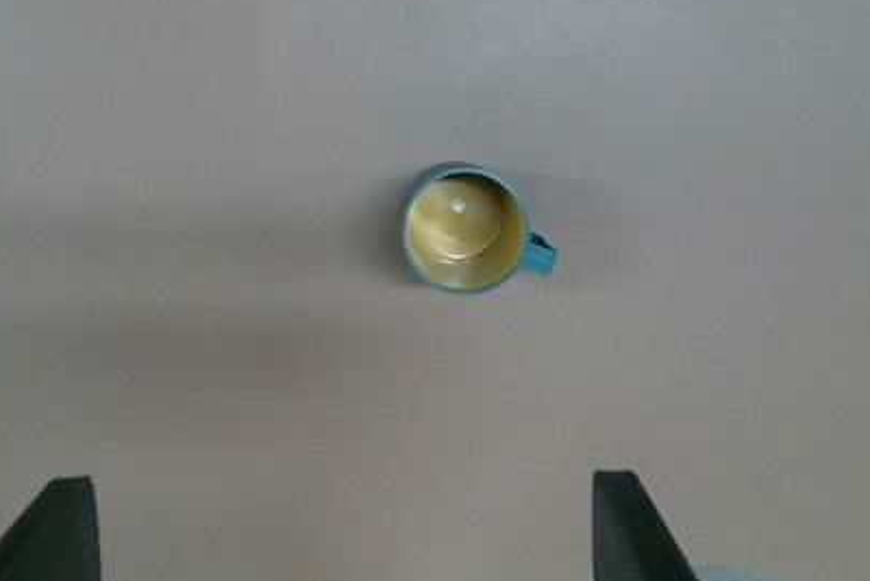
What's the actual width across the cup? (Unit: cm) Tell me briefly.
roughly 9.5 centimeters
how far apart the handle located at (538, 260) and the cup located at (466, 223)
(Unit: cm) Tell me briefly.
Estimated: 8.2 centimeters.
